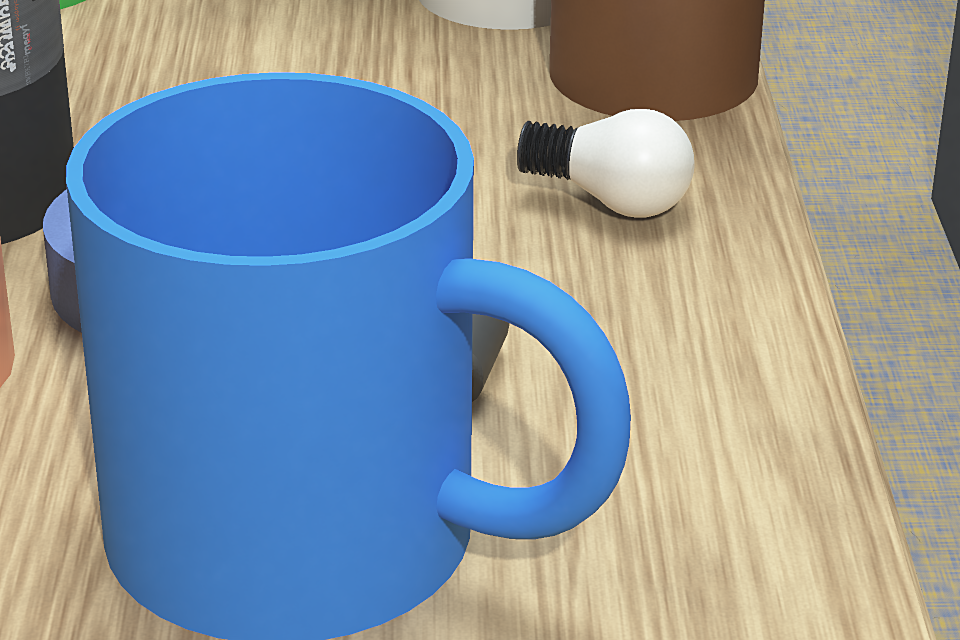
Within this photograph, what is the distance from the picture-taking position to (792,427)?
1.602 ft

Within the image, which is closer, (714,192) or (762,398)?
(762,398)

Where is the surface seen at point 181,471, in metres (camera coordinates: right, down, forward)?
(-0.055, 0.028, 0.408)

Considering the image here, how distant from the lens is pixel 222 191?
45.2 cm

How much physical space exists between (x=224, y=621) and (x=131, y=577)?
2.3 cm

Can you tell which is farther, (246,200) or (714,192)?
(714,192)

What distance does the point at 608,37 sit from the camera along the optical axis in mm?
603

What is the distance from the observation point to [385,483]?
0.414 metres

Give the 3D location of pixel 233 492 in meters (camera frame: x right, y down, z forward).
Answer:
(-0.045, 0.032, 0.407)

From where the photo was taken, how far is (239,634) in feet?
1.395

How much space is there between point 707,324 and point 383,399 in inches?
5.53

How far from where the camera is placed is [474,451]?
48.0 cm

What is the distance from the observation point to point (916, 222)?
1875 mm

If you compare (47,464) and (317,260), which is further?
(47,464)

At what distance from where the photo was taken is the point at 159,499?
0.415 m

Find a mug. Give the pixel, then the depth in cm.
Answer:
(304,367), 39.3 cm

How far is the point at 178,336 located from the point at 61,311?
13.8 cm

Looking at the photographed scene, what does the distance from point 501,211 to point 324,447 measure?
17.7 centimetres
